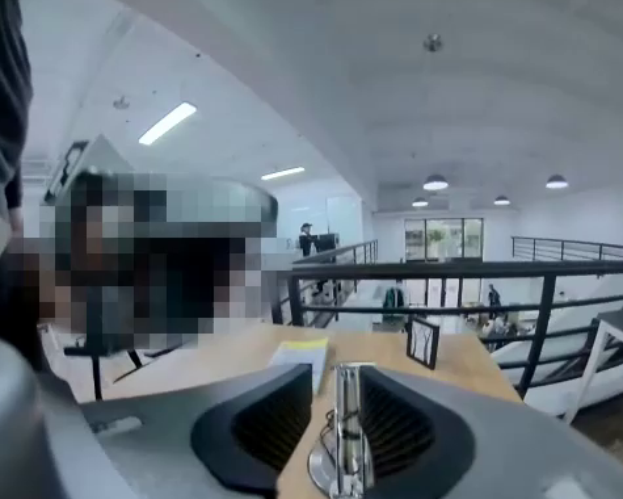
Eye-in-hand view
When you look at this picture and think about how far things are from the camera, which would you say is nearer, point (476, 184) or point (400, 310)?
In this photo, of point (476, 184) and point (400, 310), the one closer to the camera is point (400, 310).
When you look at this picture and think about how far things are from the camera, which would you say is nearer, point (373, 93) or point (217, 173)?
In this photo, of point (373, 93) and point (217, 173), the one closer to the camera is point (373, 93).
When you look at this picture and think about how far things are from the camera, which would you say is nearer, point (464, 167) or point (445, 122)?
In this photo, of point (464, 167) and point (445, 122), the one closer to the camera is point (445, 122).
